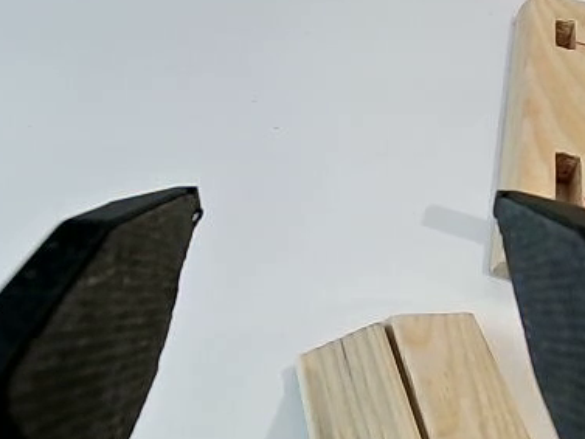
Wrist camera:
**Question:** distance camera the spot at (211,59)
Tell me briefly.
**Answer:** In camera coordinates, the spot at (211,59) has a depth of 30.8 cm.

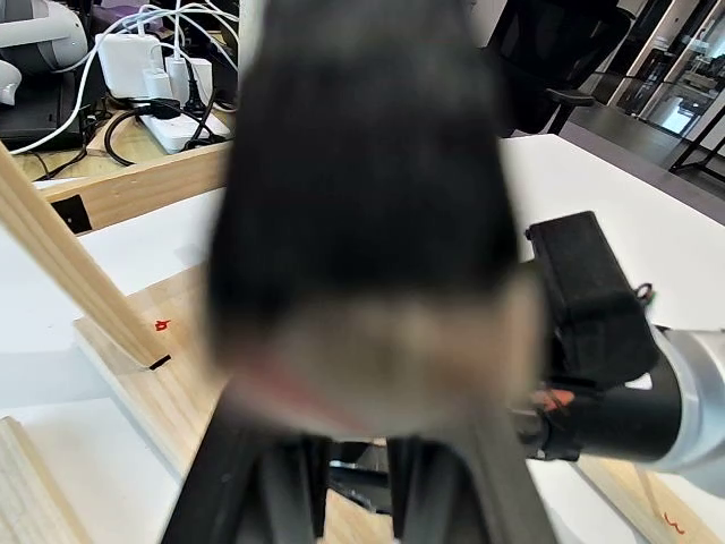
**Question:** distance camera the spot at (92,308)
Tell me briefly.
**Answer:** In camera coordinates, the spot at (92,308) has a depth of 17.5 cm.

